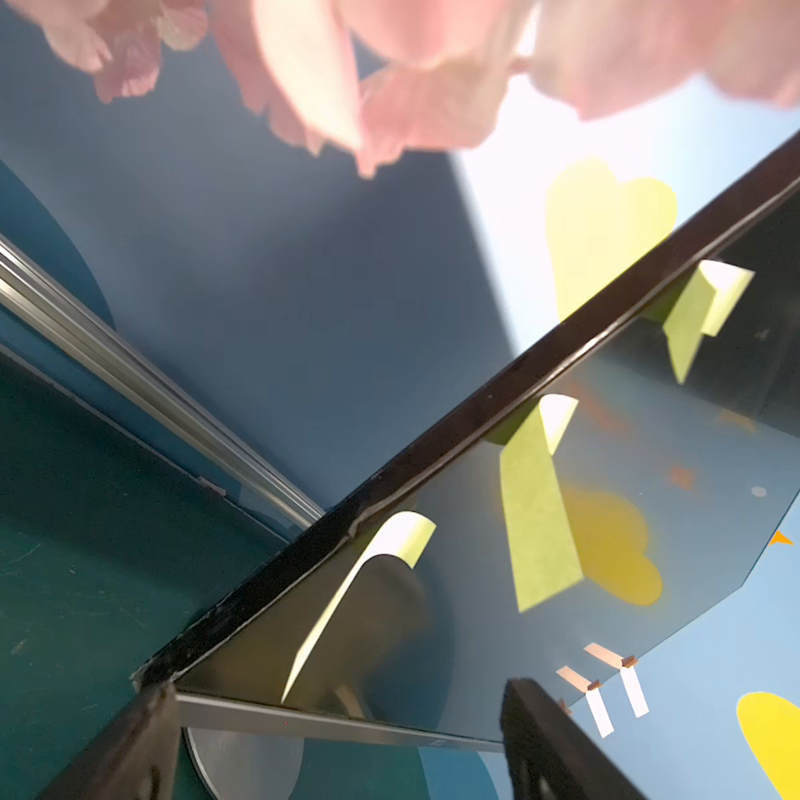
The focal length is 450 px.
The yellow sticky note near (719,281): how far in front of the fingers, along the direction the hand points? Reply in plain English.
For the fingertips to be even with the yellow sticky note near (719,281), the arm must advance 8.1 centimetres.
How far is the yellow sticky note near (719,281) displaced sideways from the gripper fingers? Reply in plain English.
The lateral move that lines the hand up with the yellow sticky note near (719,281) is 11.6 centimetres right.
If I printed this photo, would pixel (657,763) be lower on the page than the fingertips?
Yes.
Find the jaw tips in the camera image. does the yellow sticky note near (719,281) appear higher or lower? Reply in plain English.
In the camera image, the yellow sticky note near (719,281) appears higher than the jaw tips.
